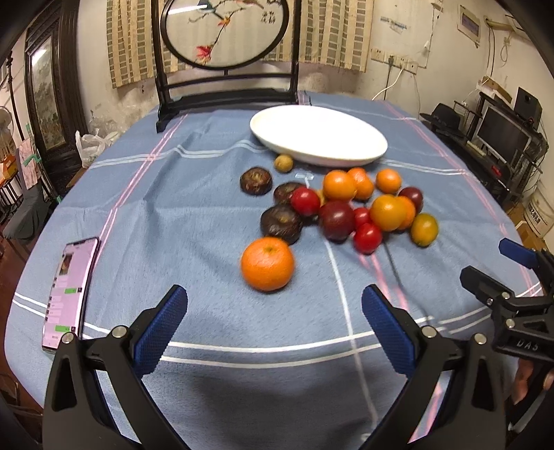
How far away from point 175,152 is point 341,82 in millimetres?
1120

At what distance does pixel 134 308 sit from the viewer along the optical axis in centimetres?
15.7

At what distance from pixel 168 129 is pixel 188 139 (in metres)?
0.121

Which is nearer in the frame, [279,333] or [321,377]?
[321,377]

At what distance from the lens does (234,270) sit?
19.3 cm

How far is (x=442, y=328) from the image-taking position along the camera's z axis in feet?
0.467

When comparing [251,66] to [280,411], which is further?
[251,66]

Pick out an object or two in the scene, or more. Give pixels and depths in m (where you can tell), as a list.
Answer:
- dark-framed embroidered screen [227,52]: 0.734 m
- phone [68,294]
- empty white plate [318,135]: 0.386 m
- yellow-green citrus [424,229]: 0.201 m

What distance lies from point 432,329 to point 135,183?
14.87 inches

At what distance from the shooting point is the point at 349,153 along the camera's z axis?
34.3cm

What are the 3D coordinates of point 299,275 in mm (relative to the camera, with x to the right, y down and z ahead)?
(24, 44, 191)

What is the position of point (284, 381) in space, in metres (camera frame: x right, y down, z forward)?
(0.008, 0.114, 0.128)

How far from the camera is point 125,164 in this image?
12.58 inches

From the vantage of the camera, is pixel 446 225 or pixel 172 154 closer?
pixel 446 225

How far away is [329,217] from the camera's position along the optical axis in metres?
0.203

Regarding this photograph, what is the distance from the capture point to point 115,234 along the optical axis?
0.702 feet

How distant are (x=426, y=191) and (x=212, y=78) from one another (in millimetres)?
527

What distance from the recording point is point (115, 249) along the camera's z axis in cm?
20.1
